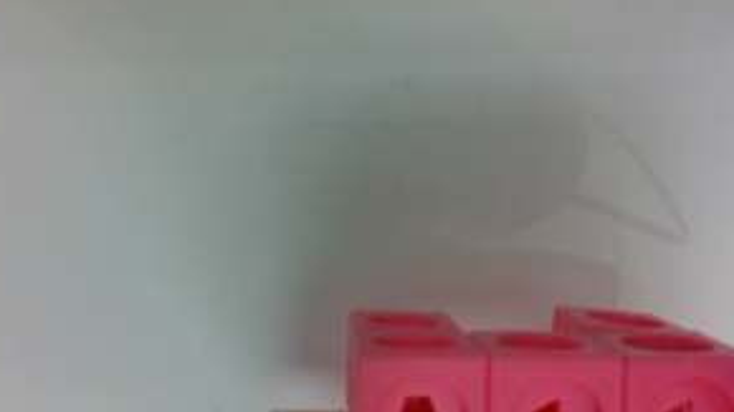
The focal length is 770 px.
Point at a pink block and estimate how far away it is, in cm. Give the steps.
Position in the image: (555, 382)
Opposite edges: (492, 408), (621, 408)
Size in pixels = 621 - 492 = 129 px
True size ≈ 1.8 cm
Depth = focal length × true size / size in pixels = 770 × 1.8 / 129 = 10.7 cm
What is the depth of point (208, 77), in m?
0.159
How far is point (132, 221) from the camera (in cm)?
16.0
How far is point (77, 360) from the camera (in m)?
0.162
